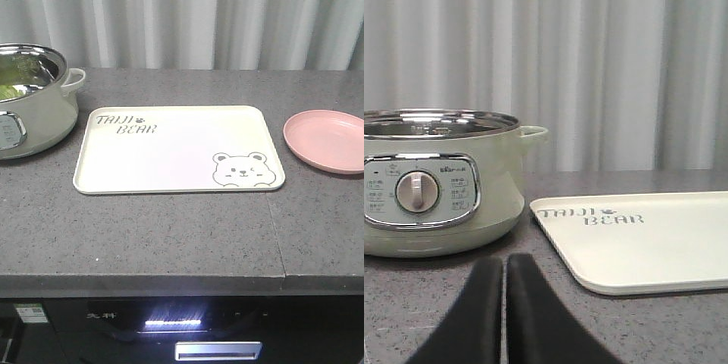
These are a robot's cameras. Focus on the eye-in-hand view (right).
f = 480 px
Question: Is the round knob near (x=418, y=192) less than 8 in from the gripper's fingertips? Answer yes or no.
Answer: No

